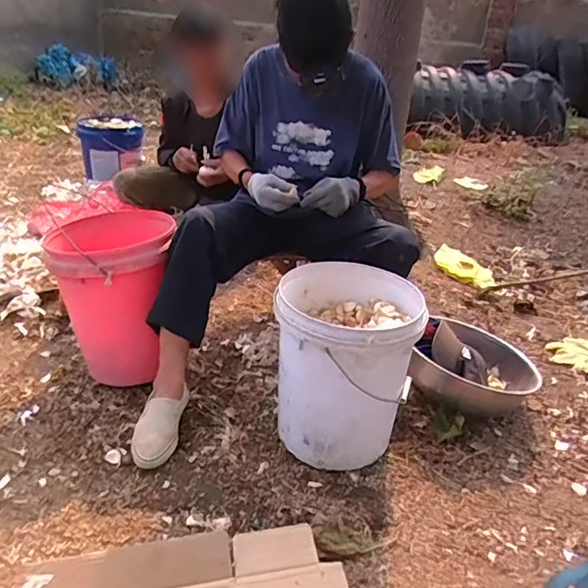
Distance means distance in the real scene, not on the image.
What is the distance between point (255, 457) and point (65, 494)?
0.387 meters

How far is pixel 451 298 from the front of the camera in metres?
1.943

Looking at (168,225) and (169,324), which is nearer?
(169,324)

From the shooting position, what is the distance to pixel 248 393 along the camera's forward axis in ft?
4.371

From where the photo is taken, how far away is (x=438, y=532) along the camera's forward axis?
0.985 meters

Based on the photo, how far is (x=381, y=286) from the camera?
3.940 ft

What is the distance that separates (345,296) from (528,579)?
67.5 centimetres

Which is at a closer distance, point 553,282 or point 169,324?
point 169,324

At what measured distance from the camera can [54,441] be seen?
1146mm

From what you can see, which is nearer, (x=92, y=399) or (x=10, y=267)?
(x=92, y=399)

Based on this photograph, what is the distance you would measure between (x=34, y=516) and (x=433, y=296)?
146.4 cm

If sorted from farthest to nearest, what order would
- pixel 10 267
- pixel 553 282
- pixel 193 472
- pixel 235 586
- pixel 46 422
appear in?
pixel 553 282
pixel 10 267
pixel 46 422
pixel 193 472
pixel 235 586

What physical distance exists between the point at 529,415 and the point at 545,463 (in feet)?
0.576

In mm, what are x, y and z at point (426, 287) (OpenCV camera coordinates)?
(530, -25, 2010)

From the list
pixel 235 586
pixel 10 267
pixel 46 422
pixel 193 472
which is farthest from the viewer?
pixel 10 267

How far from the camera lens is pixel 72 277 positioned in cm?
116.0

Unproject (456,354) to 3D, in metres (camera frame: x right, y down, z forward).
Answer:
(0.413, 0.153, 1.272)

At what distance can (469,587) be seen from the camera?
894 millimetres

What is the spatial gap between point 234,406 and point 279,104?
2.662 feet

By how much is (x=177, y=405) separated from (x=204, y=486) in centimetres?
20.7

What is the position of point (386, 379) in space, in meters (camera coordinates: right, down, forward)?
(0.186, 0.171, 1.011)

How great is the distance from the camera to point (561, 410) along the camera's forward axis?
134.9cm

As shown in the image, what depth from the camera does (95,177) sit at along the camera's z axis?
2560 millimetres
